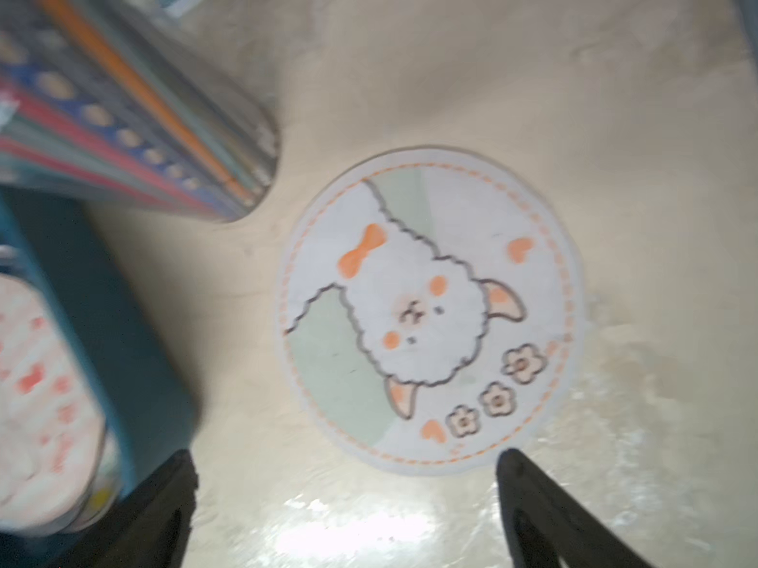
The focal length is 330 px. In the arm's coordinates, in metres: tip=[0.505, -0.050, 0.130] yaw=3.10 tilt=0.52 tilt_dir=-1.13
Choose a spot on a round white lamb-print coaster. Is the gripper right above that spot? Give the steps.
Round white lamb-print coaster: pixel (428, 312)
Where the gripper would land: (394, 375)
Offset right in the picture ≈ 0.020 m
Offset up in the picture ≈ 0.037 m
Picture right, in the arm's axes = (cos(yaw), sin(yaw)) = (cos(3.10), sin(3.10)) = (-0.999, 0.042)
Picture up, in the arm's axes = (-sin(yaw), cos(yaw)) = (-0.042, -0.999)
Move = offset right · picture right + offset up · picture up = 0.020 · (-0.999, 0.042) + 0.037 · (-0.042, -0.999) = (-0.022, -0.036) m
New position = tip + move = (0.505, -0.050) + (-0.022, -0.036) = (0.483, -0.086) m
Length of the move = √((-0.022)² + (-0.036)²) = 0.042 m
Lined up (within 0.02 m)? 0.042 ≥ 0.02, so no
